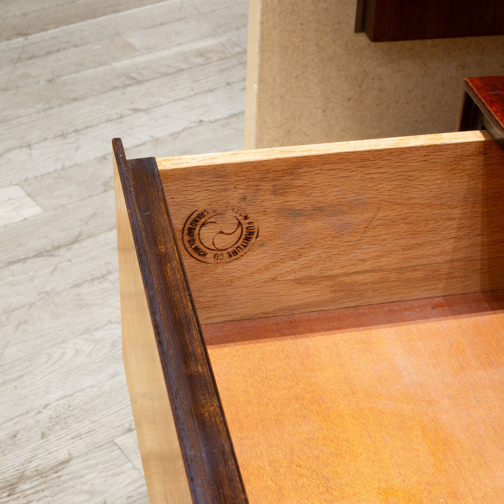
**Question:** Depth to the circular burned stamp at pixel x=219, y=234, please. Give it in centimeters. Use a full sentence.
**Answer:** The camera sees the circular burned stamp at pixel x=219, y=234 at a depth of 57.4cm.

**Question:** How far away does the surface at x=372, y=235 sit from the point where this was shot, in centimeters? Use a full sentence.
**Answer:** Looking through the camera, the surface at x=372, y=235 is about 59.7cm away.

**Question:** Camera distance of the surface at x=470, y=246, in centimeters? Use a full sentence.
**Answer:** The surface at x=470, y=246 appears at a camera distance of 61.8cm.

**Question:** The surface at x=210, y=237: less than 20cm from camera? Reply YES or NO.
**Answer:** NO

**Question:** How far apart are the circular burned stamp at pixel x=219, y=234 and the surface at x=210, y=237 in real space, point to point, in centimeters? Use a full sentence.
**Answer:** In the real scene, the circular burned stamp at pixel x=219, y=234 and the surface at x=210, y=237 are separated by 0.6cm, point to point.

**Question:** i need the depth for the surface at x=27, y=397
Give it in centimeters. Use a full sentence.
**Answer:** As far as I can tell, the surface at x=27, y=397 is 80.6cm from the camera.

